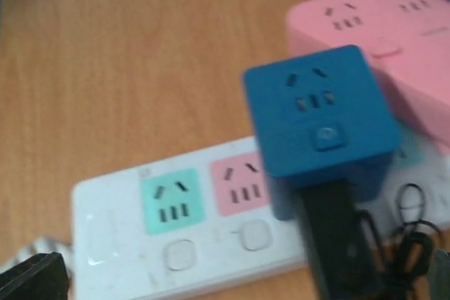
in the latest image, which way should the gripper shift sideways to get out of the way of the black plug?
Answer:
left
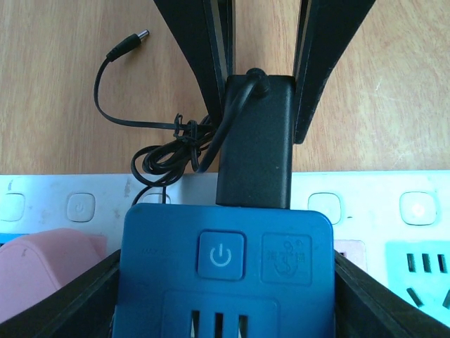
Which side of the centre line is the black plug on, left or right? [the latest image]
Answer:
left
